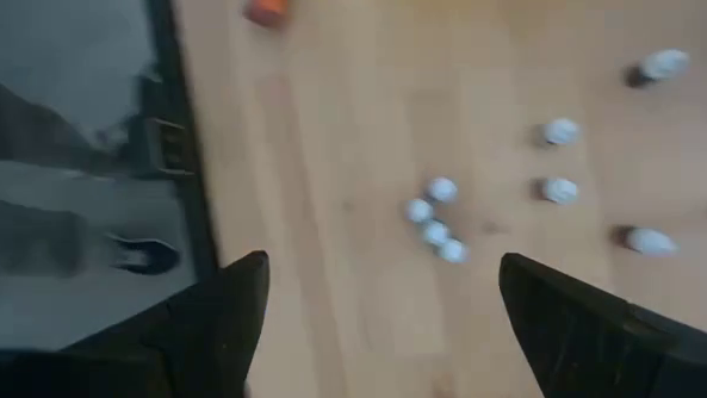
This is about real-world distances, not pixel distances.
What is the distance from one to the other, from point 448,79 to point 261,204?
19.5 centimetres

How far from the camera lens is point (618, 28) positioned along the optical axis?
304mm

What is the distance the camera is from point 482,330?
1.064 ft

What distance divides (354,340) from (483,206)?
160mm

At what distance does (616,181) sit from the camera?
1.008 feet

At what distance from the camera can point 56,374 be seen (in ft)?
0.118

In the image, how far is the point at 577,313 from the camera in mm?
75

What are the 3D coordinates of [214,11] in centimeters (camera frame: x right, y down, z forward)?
(-12.6, -17.0, 35.0)

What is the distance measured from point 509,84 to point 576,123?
2.44 inches

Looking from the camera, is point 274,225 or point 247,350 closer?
point 247,350

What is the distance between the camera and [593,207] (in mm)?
310

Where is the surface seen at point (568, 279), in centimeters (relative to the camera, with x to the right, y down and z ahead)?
(4.7, 1.8, 8.4)

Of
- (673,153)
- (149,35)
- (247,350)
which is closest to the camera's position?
(247,350)

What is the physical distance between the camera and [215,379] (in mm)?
68

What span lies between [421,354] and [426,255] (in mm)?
86

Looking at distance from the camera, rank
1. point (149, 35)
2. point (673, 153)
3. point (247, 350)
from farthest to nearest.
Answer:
point (149, 35) → point (673, 153) → point (247, 350)

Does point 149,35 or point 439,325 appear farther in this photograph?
point 149,35

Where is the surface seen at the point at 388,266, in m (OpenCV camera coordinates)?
(0.030, 0.058, 0.334)

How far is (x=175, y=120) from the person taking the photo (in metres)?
0.340

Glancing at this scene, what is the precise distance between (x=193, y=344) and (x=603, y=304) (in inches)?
2.86

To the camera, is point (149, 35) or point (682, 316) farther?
point (149, 35)

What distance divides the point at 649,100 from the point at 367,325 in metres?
0.293

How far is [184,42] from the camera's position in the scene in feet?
1.167
